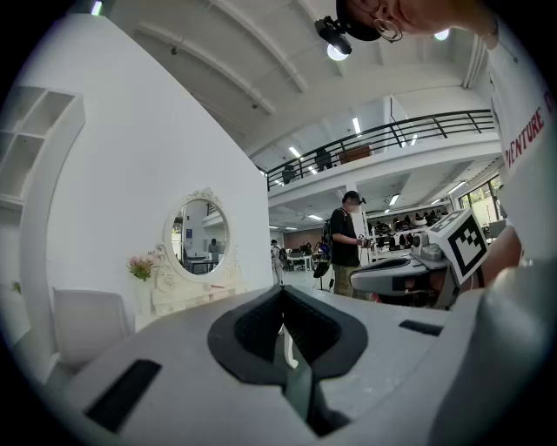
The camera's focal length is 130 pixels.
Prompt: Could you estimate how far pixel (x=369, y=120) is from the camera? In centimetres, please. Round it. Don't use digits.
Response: three hundred fifty centimetres

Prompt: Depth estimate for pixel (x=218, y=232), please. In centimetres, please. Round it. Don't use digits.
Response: one hundred seven centimetres

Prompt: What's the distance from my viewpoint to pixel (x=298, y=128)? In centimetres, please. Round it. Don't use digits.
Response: three hundred eighty-five centimetres

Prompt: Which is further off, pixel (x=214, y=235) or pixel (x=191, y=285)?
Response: pixel (x=214, y=235)

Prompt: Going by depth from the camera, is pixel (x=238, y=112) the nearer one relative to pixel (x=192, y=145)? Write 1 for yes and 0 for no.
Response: 0

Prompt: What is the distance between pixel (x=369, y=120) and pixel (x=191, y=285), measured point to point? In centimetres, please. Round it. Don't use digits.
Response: six hundred twenty-eight centimetres

